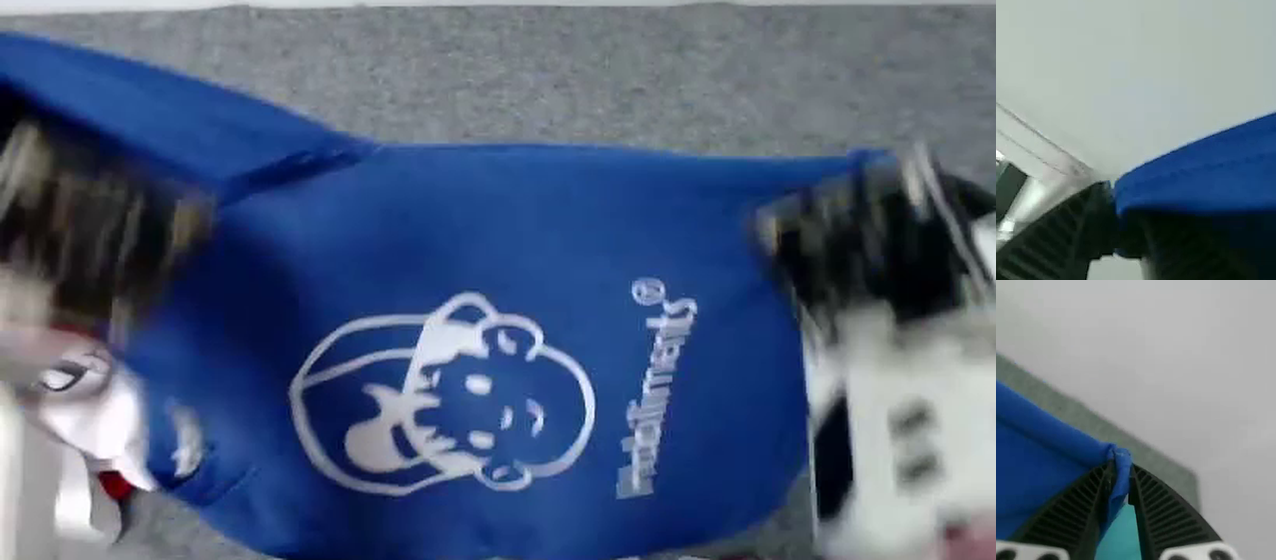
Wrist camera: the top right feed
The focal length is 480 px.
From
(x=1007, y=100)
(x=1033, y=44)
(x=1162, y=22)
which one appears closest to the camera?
(x=1162, y=22)

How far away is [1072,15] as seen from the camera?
17.83 inches

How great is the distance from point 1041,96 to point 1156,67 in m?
0.150

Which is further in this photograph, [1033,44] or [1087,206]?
[1033,44]

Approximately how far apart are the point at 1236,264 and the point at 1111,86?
41.2 centimetres

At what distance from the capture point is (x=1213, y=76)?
1.475 feet

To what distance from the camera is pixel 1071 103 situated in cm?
53.2

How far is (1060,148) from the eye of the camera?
23.18 inches

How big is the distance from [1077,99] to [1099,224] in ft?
1.352

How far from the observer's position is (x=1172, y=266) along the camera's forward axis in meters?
0.099

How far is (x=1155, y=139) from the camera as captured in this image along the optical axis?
52.9 cm

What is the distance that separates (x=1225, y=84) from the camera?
0.451 m

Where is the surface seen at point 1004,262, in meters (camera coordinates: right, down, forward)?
(-0.026, 0.025, 0.099)

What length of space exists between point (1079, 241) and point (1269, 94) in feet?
1.207

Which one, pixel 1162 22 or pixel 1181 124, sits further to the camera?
pixel 1181 124

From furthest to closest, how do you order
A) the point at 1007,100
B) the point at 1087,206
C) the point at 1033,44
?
the point at 1007,100, the point at 1033,44, the point at 1087,206

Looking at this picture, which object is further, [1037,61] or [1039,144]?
[1039,144]

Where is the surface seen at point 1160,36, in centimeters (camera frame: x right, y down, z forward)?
(2.3, -9.6, 43.8)

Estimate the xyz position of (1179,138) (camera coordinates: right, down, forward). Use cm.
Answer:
(4.8, -0.2, 51.7)

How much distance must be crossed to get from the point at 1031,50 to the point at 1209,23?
19.5 centimetres

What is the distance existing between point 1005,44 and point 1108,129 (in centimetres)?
14.5

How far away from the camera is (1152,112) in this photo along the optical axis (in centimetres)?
50.4

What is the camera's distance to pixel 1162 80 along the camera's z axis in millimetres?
472
